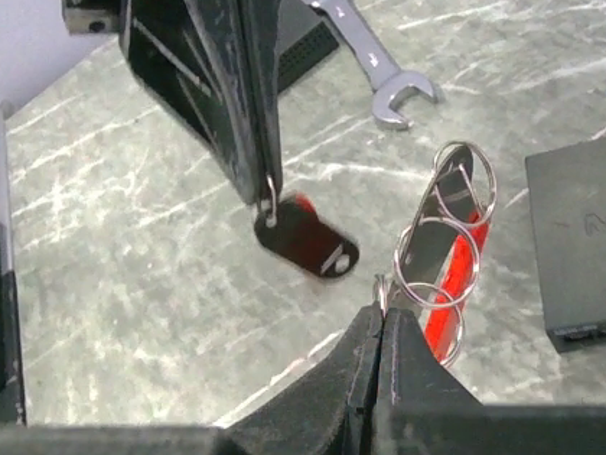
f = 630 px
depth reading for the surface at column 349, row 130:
43.3 centimeters
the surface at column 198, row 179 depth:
49.5 centimeters
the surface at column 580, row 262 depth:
26.4 centimeters
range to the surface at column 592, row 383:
25.6 centimeters
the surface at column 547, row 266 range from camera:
27.2 centimeters
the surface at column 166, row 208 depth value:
49.6 centimeters
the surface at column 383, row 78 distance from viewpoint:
43.6 centimeters
